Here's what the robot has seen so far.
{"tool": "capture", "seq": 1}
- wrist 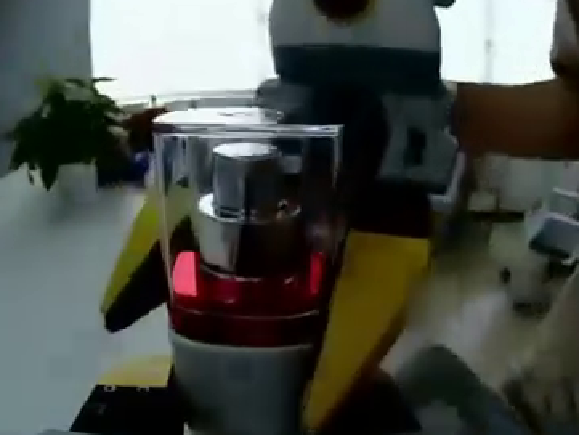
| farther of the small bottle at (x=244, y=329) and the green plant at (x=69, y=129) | green plant |
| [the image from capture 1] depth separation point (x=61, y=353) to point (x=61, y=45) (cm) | 137.8 |
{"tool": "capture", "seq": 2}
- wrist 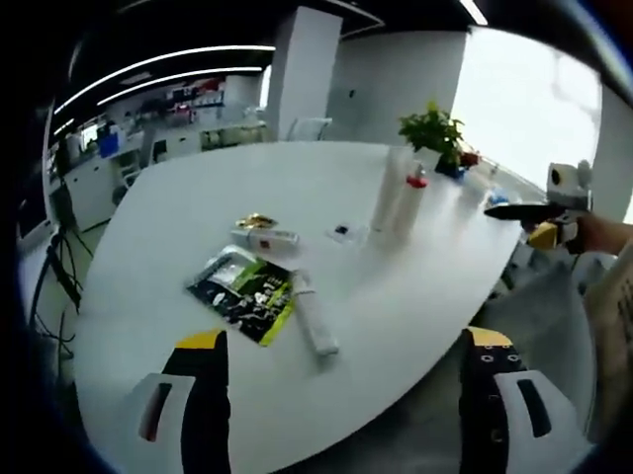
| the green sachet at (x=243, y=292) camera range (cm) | 26.1 |
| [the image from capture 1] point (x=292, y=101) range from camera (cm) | 14.5 |
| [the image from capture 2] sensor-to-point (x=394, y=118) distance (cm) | 246.8 |
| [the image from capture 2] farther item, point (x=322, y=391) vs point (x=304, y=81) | point (x=304, y=81) |
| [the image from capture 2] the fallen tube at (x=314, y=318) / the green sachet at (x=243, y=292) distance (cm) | 10.8 |
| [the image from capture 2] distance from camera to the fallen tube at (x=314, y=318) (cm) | 22.7 |
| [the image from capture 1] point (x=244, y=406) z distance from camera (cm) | 7.6 |
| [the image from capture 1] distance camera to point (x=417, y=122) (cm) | 11.9 |
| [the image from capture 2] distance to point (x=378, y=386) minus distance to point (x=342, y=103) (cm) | -274.8 |
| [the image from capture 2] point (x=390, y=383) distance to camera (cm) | 19.0 |
